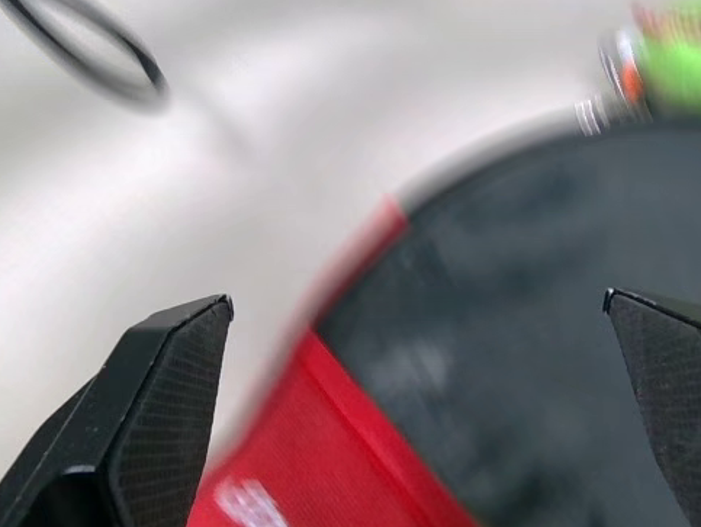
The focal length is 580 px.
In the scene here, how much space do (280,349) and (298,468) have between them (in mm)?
42

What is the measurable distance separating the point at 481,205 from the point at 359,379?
7.7cm

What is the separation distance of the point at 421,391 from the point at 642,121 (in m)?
0.134

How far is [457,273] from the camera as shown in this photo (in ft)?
0.624

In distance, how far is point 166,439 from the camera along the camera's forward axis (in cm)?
7.2

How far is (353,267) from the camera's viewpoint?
202 millimetres

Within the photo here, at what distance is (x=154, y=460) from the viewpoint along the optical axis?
6.9 cm

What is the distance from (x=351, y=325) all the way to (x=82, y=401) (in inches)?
4.91

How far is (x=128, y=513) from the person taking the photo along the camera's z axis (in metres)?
0.063

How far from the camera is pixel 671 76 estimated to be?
0.748 ft

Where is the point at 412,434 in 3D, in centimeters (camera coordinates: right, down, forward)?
(1.8, 4.9, 16.4)

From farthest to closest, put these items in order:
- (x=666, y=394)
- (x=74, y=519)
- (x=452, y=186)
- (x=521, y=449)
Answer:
(x=452, y=186)
(x=521, y=449)
(x=666, y=394)
(x=74, y=519)

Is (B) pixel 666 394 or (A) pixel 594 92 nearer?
(B) pixel 666 394

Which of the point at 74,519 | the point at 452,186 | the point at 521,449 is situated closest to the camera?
the point at 74,519

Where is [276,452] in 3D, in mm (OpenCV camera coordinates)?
(-22, 56, 169)

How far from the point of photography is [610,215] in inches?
7.50

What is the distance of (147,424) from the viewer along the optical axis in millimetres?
68

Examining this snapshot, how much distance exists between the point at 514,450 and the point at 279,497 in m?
0.067

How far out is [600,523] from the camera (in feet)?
0.463

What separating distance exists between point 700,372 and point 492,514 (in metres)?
0.089

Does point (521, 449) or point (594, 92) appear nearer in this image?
point (521, 449)

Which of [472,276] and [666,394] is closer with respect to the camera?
[666,394]

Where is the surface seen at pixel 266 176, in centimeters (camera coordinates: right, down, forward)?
(-3.6, -3.8, 24.8)
